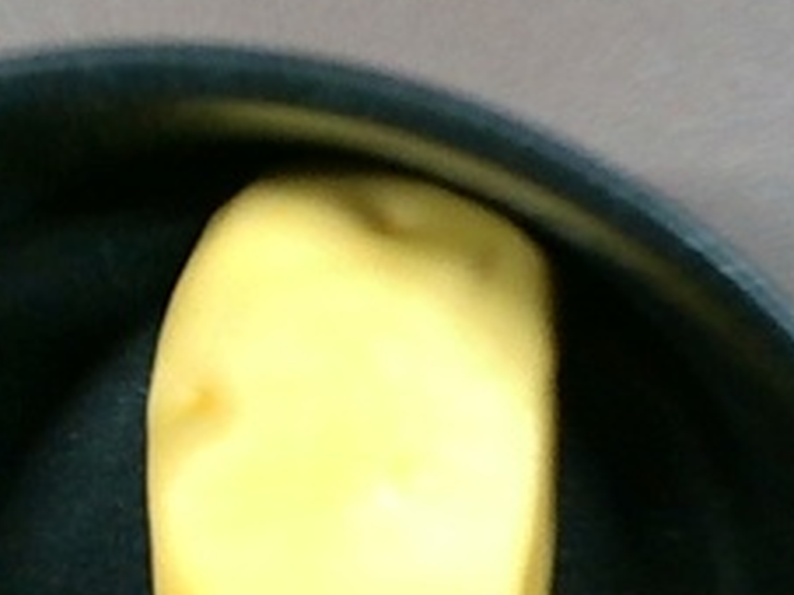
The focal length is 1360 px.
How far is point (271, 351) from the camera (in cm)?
16.4
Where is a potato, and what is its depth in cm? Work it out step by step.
Pixel: (351, 414)
Endpoints: (148, 516), (550, 516)
Size in pixels = 550 − 148 = 402 px
Real size ≈ 4.9 cm
Depth = focal length × real size / size in pixels = 1360 × 4.9 / 402 = 16.6 cm
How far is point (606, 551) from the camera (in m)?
0.210
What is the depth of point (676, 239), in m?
0.154
